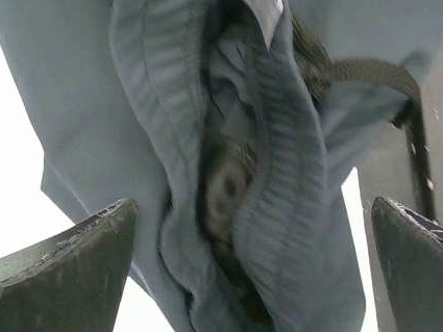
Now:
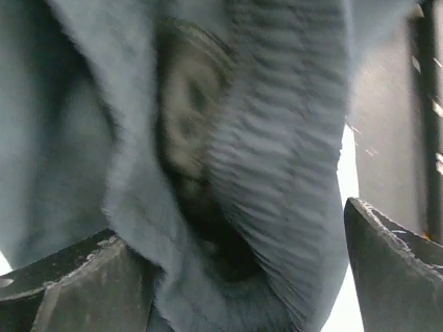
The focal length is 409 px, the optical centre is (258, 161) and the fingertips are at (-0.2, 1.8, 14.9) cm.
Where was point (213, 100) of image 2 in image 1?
[240, 190]
